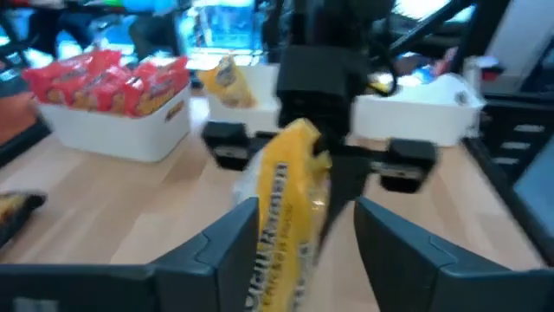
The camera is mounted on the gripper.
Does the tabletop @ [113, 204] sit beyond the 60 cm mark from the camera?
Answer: no
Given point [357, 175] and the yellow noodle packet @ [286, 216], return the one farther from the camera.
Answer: point [357, 175]
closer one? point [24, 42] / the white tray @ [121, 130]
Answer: white tray @ [121, 130]
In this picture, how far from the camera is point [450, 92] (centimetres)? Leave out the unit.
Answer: 52.4
